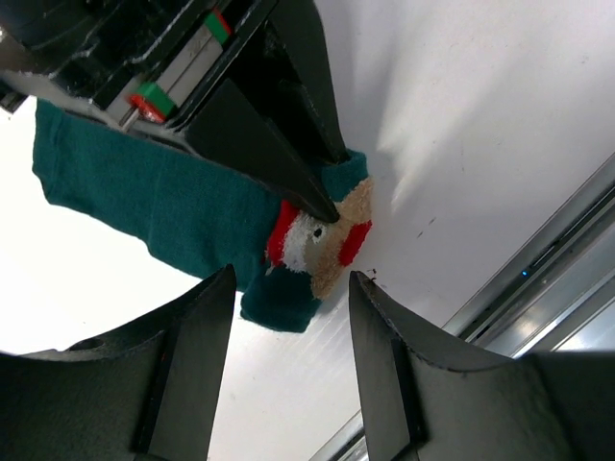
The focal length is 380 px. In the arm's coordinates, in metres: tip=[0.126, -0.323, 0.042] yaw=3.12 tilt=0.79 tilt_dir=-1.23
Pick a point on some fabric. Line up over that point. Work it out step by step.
Fabric: pixel (202, 218)
Going straight down, the gripper lands at: (298, 273)
Error right in the image ≈ -0.055 m
Error up in the image ≈ 0.019 m
Image right, in the arm's axes = (cos(yaw), sin(yaw)) = (cos(3.12), sin(3.12)) = (-1.000, 0.022)
Image up, in the arm's axes = (-sin(yaw), cos(yaw)) = (-0.022, -1.000)
Move = error right · image right + error up · image up = -0.055 · (-1.000, 0.022) + 0.019 · (-0.022, -1.000) = (0.055, -0.020) m
Goal = tip + move = (0.126, -0.323) + (0.055, -0.020) = (0.181, -0.343) m
Length of the move = √(0.055² + (-0.020)²) = 0.059 m
Already lined up (within 0.02 m)? 0.059 ≥ 0.02, so no
